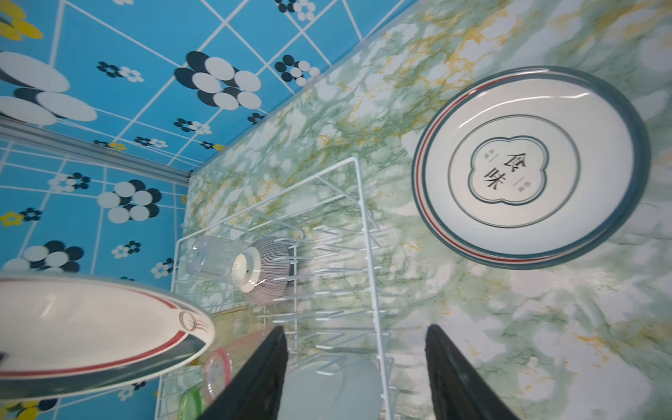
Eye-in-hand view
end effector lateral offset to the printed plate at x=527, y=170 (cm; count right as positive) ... +18
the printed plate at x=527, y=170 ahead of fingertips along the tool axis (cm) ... 17
